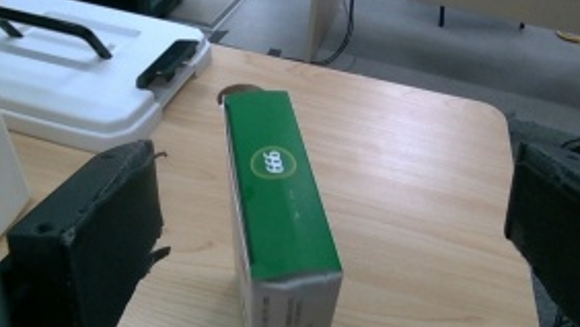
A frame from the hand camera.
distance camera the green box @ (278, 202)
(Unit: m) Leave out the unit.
0.15
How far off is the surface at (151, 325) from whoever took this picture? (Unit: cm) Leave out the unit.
26
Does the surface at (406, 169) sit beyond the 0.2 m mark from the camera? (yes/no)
Yes
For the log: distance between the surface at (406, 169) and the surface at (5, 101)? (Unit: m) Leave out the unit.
0.33
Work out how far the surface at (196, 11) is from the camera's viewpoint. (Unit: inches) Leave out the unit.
74
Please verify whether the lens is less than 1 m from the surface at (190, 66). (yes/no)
Yes
